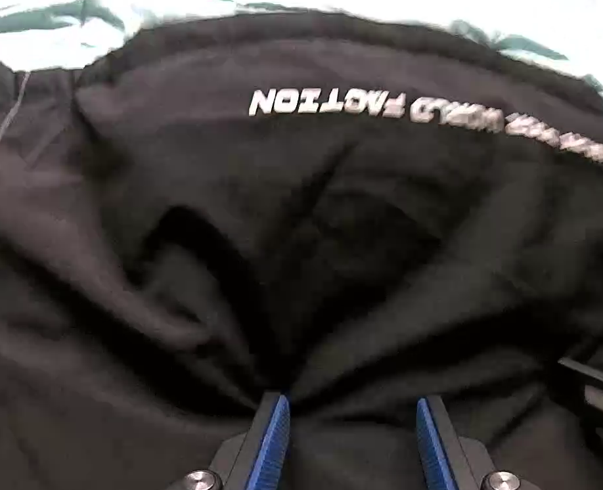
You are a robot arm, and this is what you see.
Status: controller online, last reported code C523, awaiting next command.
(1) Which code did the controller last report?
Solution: The controller last reported code C523.
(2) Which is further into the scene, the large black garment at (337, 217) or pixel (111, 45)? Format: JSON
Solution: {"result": "pixel (111, 45)"}
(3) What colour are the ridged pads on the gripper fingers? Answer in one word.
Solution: Blue
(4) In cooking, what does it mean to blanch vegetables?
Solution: Blanching means boiling vegetables briefly and then cooling them quickly in ice water.
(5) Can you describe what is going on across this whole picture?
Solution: A dark piece of fabric with folds and creases fills most of the view, with light printed lettering that appears upside down near its top edge. Gripper fingers reach in from the bottom, and some pale, greenish-white material shows behind the fabric at the top.
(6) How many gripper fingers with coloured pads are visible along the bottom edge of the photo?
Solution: There are two gripper fingers with coloured pads.
